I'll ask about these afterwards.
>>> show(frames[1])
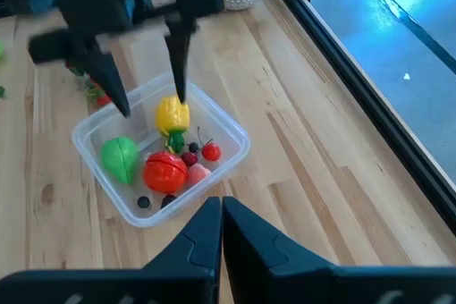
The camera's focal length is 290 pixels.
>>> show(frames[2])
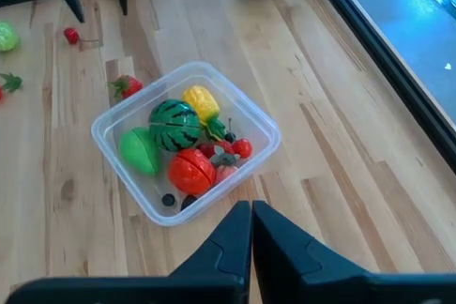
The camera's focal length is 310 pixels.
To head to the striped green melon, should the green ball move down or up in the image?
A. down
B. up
A
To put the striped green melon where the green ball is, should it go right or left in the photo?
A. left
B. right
A
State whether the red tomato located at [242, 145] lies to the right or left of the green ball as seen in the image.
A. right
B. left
A
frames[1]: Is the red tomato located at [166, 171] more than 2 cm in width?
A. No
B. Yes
B
